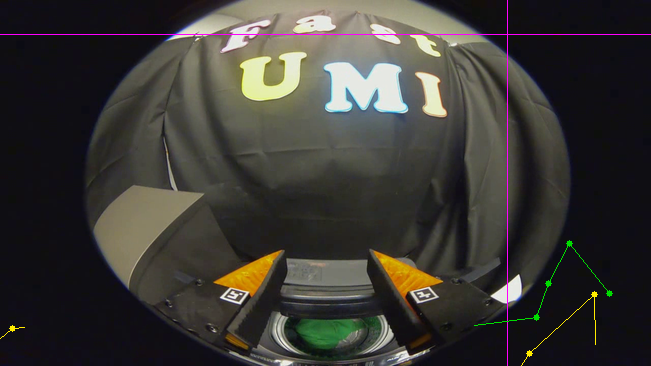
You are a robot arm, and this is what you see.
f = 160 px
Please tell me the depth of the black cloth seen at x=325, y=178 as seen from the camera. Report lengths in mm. 742
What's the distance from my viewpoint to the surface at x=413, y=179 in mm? 762
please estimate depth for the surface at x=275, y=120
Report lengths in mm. 639
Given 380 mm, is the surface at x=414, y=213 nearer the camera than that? No.
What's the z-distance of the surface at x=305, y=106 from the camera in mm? 625
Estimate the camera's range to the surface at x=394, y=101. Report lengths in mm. 585
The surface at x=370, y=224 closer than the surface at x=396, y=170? No.
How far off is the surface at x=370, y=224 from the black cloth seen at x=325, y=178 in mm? 391
